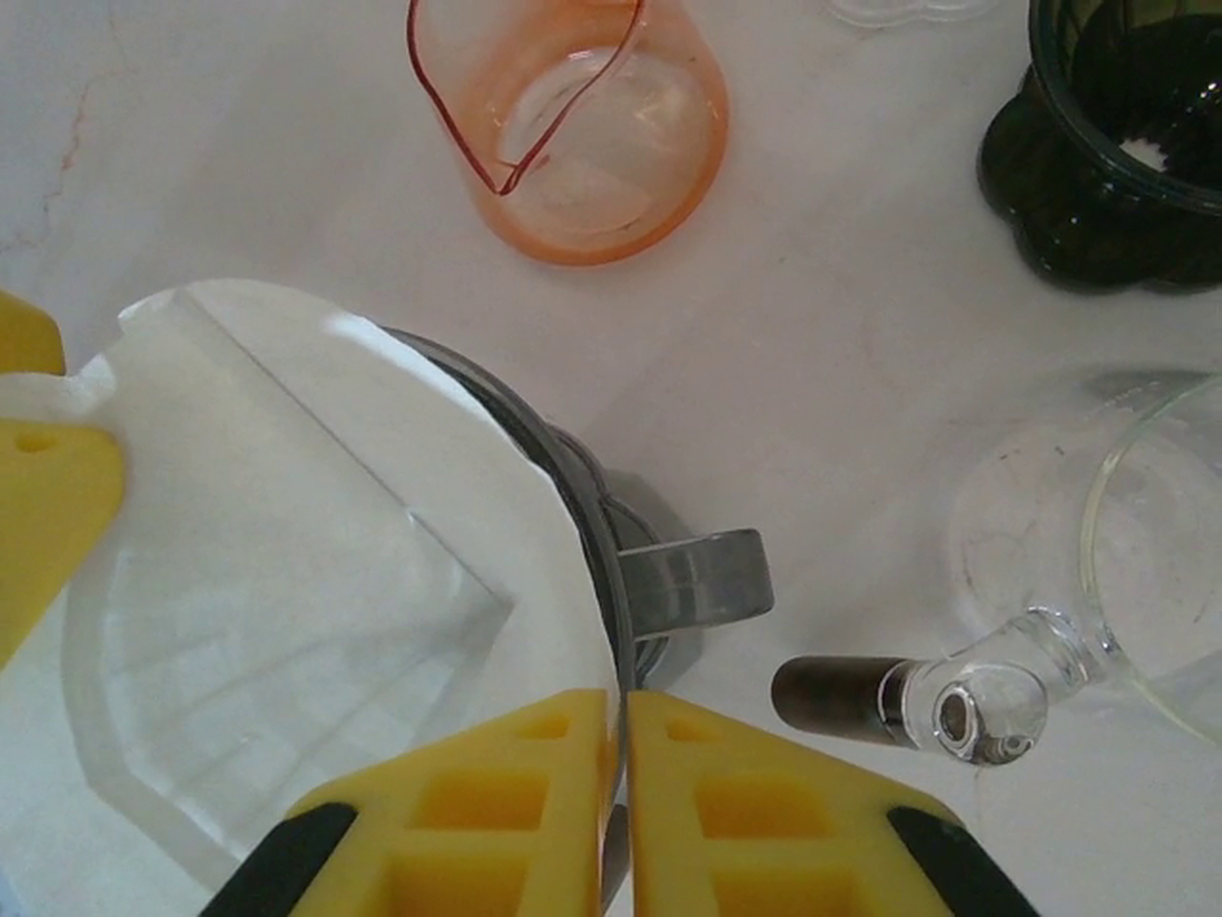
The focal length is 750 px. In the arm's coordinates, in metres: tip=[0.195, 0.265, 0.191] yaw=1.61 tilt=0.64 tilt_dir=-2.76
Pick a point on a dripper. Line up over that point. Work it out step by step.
Dripper: at (697, 583)
Where the gripper would land: (736, 617)
Error right in the picture ≈ 0.008 m (measured in the arm's xy plane; from this camera angle, the point appears left of the landing spot)
Error up in the picture ≈ 0.017 m
Picture right, in the arm's axes = (cos(yaw), sin(yaw)) = (cos(1.61), sin(1.61)) = (-0.039, 0.999)
Picture up, in the arm's axes = (-sin(yaw), cos(yaw)) = (-0.999, -0.039)
Move = error right × picture right + error up × picture up = 0.008 × (-0.039, 0.999) + 0.017 × (-0.999, -0.039) = (-0.017, 0.007) m
Target = tip + move = (0.195, 0.265) + (-0.017, 0.007) = (0.178, 0.272) m
Distance to move = √((-0.017)² + 0.007²) = 0.018 m
Already lined up (within 0.02 m)? 0.018 < 0.02, so yes
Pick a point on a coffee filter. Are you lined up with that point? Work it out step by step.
Coffee filter: at (287, 574)
Where the gripper would land: (736, 617)
Error right in the picture ≈ -0.064 m
Error up in the picture ≈ 0.018 m
Picture right, in the arm's axes = (cos(yaw), sin(yaw)) = (cos(1.61), sin(1.61)) = (-0.039, 0.999)
Picture up, in the arm's axes = (-sin(yaw), cos(yaw)) = (-0.999, -0.039)
Move = error right × picture right + error up × picture up = -0.064 × (-0.039, 0.999) + 0.018 × (-0.999, -0.039) = (-0.015, -0.065) m
Target = tip + move = (0.195, 0.265) + (-0.015, -0.065) = (0.180, 0.200) m
Distance to move = √((-0.015)² + (-0.065)²) = 0.067 m
Lined up (within 0.02 m)? 0.067 ≥ 0.02, so no
